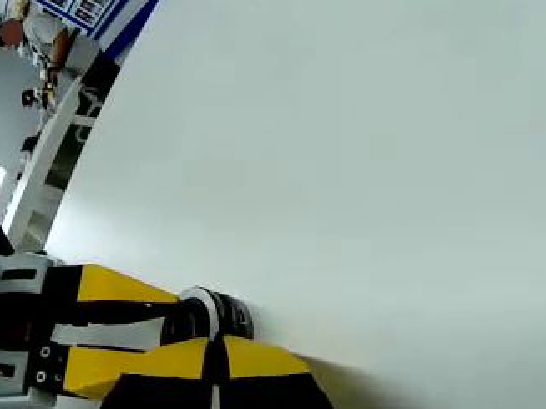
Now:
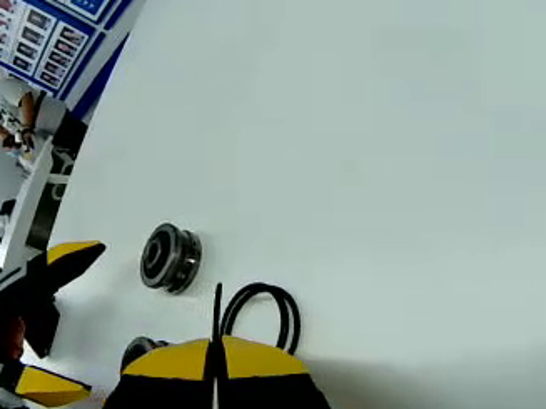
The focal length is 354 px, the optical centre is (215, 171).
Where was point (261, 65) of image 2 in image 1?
[369, 54]
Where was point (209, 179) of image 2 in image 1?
[275, 220]
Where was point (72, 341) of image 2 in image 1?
hidden
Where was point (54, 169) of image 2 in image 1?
[80, 110]
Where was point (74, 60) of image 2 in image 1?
[112, 0]
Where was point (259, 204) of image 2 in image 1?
[361, 305]
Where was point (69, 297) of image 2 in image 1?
hidden
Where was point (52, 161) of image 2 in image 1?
[79, 101]
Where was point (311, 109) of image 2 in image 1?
[469, 165]
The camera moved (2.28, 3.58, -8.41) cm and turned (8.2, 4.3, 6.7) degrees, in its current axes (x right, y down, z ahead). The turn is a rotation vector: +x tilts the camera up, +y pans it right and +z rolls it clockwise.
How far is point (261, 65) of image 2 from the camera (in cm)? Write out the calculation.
Same point in image 1: (369, 54)
Lens distortion: too large to triangulate
Depth ≈ 24.7 cm
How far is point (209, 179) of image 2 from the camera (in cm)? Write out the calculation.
Same point in image 1: (275, 220)
Lens distortion: small
Corrected for the turn = (275, 220) rotated by (-8.2, -4.3, -6.7) degrees = (258, 266)
Parallax in y = 266 - 179 = 87 px
Pixels from centre = 266 - 171 = 95 px
Depth = (focal length · move down - pixels from centre · move ahead) / parallax = (354 · 3.58 - 95 · (-8.41)) / 87 = (1267.32 - (-798.95)) / 87 = 2066.27 / 87 = 23.8 cm
